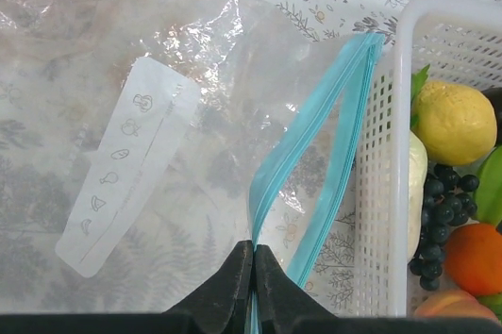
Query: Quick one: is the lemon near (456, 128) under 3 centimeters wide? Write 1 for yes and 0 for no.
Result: 0
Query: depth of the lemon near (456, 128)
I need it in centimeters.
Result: 32.7 centimeters
